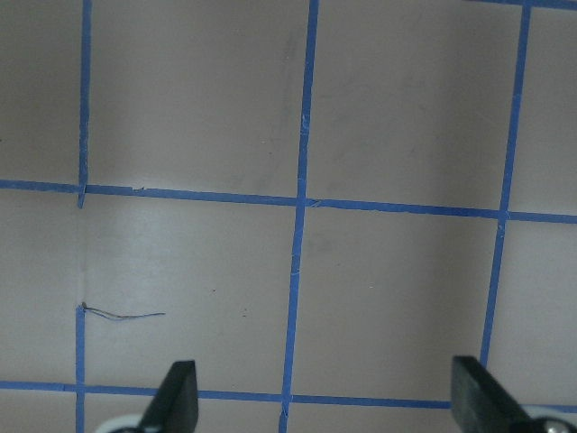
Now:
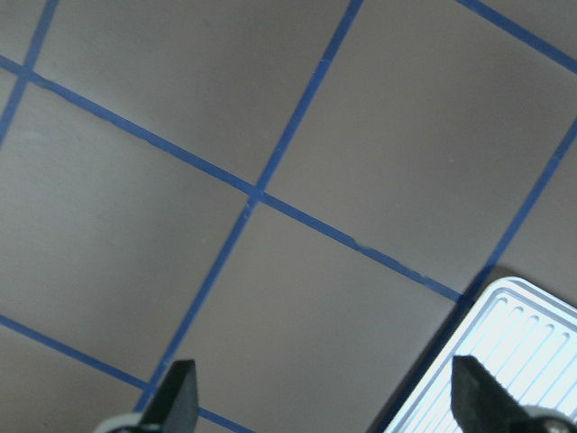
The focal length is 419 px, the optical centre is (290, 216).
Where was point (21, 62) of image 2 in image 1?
[296, 195]
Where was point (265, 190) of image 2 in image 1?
[508, 210]
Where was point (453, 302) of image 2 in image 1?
out of view
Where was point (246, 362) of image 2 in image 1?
[541, 350]
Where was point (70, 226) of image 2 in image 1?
[371, 302]
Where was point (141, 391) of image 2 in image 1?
hidden
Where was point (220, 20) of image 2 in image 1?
[431, 101]
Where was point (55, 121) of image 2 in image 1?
[335, 227]
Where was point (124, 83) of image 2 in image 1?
[377, 177]
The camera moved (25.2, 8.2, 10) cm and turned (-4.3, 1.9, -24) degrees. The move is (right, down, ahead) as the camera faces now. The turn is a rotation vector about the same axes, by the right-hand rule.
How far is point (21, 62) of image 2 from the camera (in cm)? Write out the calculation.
In image 1: (296, 195)
Lens distortion: small
Without the rotation = (296, 195) rotated by (4.3, -1.9, 24) degrees = (297, 166)
Parallax in x = 297 - 21 = 276 px
Pixels from centre = 297 - 290 = 7 px
Depth = (focal length * move right - pixels from centre * move ahead) / parallax = (419 * 25.2 - 7 * 10) / 276 = (10558.8 - 70) / 276 = 10488.8 / 276 = 38.0 cm
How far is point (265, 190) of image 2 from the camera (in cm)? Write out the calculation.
In image 1: (508, 210)
Lens distortion: small
Without the rotation = (508, 210) rotated by (4.3, -1.9, 24) degrees = (481, 264)
Parallax in x = 481 - 265 = 216 px
Pixels from centre = 481 - 290 = 191 px
Depth = (focal length * move right - pixels from centre * move ahead) / parallax = (419 * 25.2 - 191 * 10) / 216 = (10558.8 - 1910) / 216 = 8648.8 / 216 = 40.0 cm
